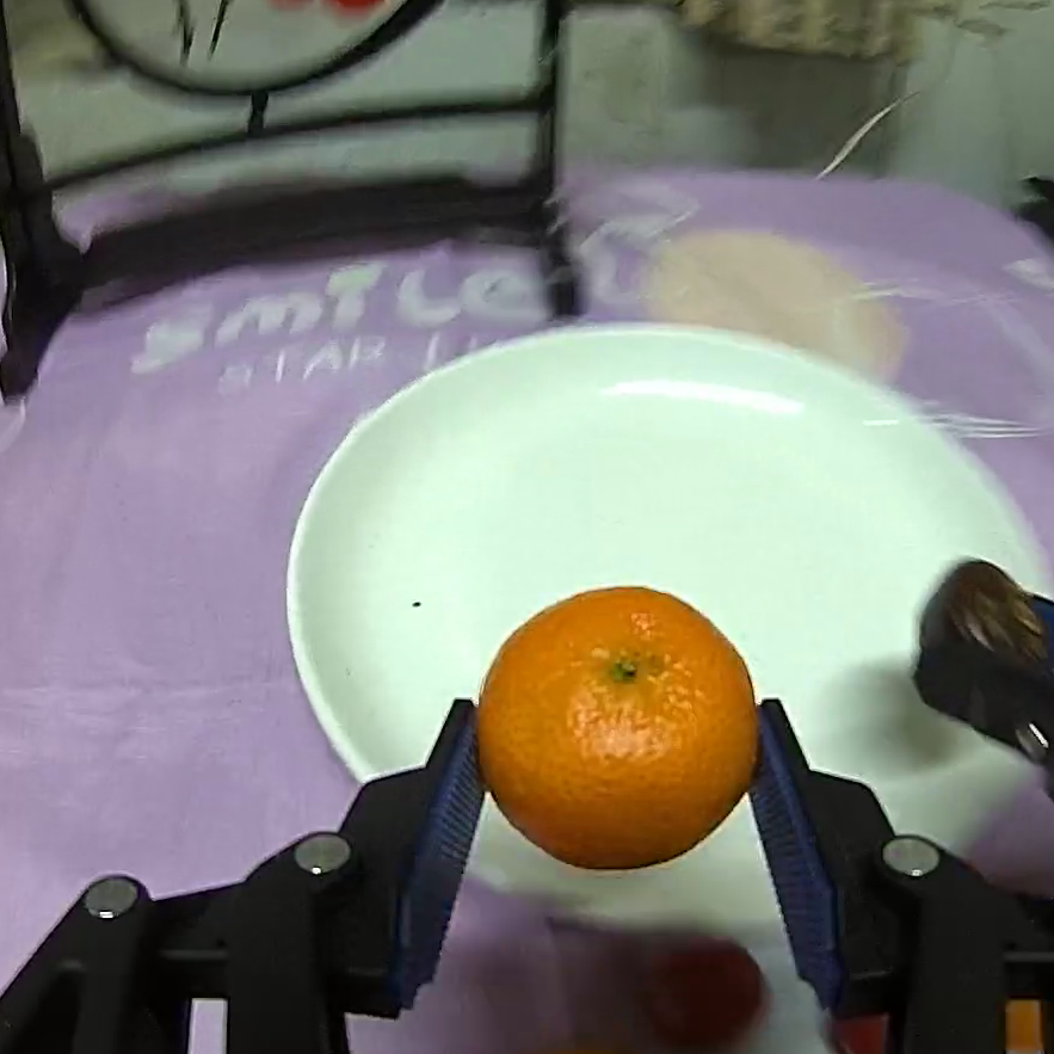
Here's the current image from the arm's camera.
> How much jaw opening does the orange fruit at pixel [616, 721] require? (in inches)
1.6 in
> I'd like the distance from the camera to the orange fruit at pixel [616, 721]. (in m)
0.099 m
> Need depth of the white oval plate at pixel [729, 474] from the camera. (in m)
0.299 m
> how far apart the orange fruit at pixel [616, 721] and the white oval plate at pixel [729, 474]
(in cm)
21.1 cm
